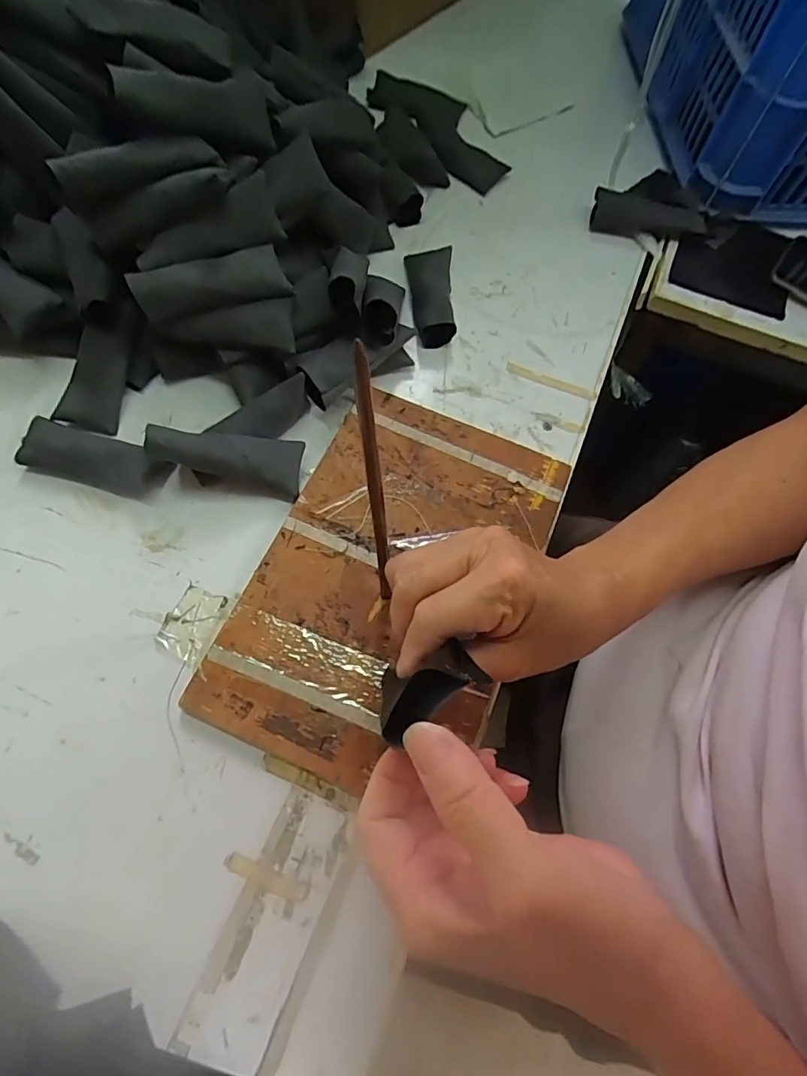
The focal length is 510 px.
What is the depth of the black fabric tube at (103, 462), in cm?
37.3
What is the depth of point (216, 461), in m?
0.356
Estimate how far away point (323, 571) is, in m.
0.351
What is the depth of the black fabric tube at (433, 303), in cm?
44.4
